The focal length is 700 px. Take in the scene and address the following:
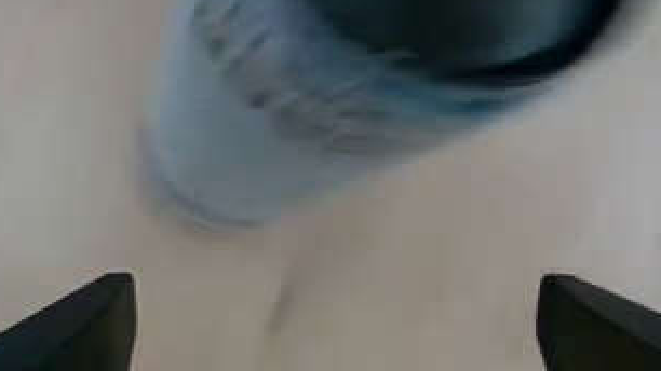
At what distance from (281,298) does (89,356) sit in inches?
5.56

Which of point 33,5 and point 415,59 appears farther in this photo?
point 33,5

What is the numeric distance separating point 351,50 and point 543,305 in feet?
0.166

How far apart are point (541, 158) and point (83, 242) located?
0.164 metres

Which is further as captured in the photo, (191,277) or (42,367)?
(191,277)

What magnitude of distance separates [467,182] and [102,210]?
12.6 cm

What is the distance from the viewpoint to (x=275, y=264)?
22.4 cm

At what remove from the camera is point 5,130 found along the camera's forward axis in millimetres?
203

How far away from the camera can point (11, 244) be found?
0.651 ft

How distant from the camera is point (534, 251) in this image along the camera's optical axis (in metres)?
0.257

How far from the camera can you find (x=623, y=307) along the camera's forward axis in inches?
3.70

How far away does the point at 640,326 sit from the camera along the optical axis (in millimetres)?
88

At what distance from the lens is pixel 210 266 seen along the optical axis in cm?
21.7

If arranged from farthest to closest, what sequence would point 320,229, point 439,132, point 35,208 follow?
point 320,229, point 35,208, point 439,132

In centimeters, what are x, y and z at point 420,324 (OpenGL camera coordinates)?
(2.9, -4.7, -23.8)

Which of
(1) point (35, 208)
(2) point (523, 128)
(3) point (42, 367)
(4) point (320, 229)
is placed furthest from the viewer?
(2) point (523, 128)

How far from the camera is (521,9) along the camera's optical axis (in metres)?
0.094

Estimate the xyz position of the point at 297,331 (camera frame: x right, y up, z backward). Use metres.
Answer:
(-0.011, -0.046, -0.223)

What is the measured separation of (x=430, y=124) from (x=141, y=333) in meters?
0.141

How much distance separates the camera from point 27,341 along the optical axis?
3.03 inches

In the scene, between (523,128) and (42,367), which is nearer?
(42,367)

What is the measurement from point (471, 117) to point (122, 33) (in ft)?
0.510

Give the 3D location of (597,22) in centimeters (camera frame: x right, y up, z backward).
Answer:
(3.5, 2.1, -9.4)
